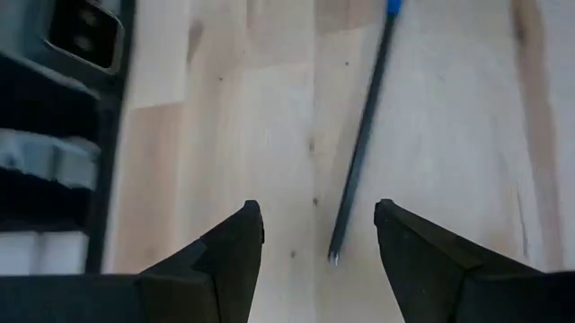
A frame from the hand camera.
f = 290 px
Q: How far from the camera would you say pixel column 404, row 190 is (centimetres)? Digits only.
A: 13.0
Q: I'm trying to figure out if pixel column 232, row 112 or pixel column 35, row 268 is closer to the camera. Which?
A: pixel column 232, row 112
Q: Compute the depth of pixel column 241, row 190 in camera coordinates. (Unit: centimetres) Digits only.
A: 15.9
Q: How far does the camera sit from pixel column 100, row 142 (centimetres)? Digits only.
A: 20.5
